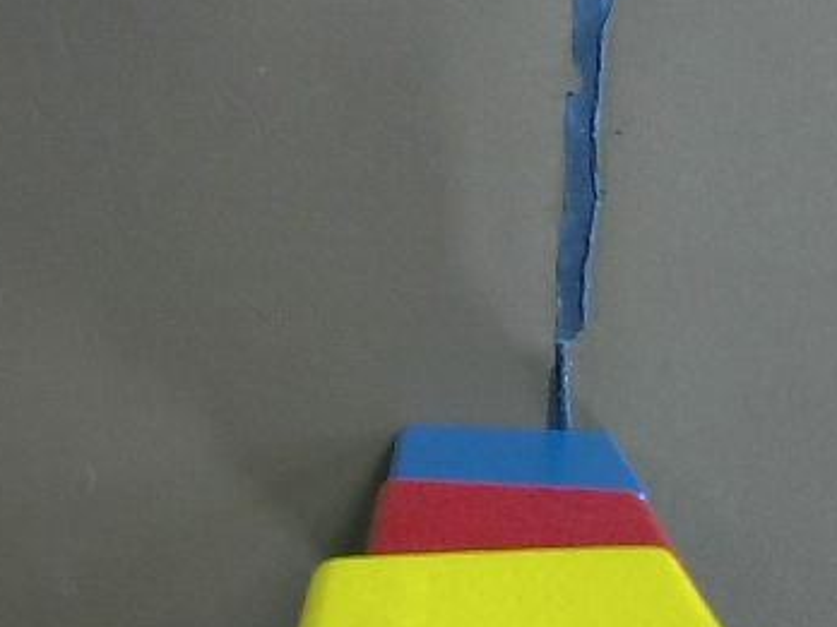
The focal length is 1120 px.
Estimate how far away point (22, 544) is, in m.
0.262
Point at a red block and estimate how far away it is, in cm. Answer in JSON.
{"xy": [422, 517], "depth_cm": 19.3}
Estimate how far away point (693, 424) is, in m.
0.259
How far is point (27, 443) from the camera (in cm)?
26.1
